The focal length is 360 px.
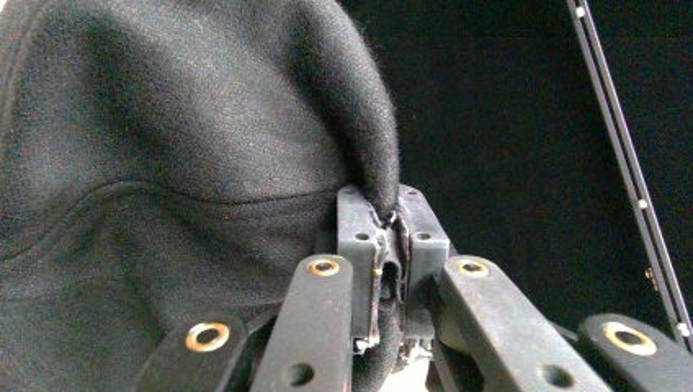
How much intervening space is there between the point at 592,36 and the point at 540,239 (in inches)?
24.10

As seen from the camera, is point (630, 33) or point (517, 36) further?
point (517, 36)

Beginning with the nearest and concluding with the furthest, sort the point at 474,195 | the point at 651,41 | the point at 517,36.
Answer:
the point at 651,41
the point at 517,36
the point at 474,195

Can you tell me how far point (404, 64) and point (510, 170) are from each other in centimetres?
54.8

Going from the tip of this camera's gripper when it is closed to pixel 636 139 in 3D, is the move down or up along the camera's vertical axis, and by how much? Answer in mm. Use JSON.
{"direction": "up", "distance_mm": 162}

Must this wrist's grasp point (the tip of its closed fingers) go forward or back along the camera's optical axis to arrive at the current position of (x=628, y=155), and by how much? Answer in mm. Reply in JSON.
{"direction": "forward", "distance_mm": 859}

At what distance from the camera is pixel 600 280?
106.8cm

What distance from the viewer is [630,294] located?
40.52 inches

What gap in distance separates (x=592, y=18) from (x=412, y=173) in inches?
28.14

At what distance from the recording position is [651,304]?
1003mm

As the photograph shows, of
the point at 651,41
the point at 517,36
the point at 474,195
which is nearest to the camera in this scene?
the point at 651,41

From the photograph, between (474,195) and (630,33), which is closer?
(630,33)

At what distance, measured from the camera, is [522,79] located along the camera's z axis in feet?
3.66

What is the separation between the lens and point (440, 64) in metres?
1.26

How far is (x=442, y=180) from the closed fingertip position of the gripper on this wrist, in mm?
1250

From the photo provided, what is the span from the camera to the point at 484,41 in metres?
1.16

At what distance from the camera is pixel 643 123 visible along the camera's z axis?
94.5cm

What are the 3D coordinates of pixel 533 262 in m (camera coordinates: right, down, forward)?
(0.620, 0.218, 1.171)

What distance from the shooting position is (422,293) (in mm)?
86

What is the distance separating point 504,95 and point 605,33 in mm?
296

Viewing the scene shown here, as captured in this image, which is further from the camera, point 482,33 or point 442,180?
point 442,180

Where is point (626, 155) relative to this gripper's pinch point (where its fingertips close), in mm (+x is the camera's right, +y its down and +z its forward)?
(769, -120, 864)

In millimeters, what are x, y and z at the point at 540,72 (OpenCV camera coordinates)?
(594, -380, 1081)

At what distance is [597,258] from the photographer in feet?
3.48

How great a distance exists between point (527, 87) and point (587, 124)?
0.21 metres

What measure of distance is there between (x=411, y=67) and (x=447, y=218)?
22.68 inches

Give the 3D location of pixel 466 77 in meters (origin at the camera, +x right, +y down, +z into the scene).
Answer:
(0.411, -0.408, 1.213)
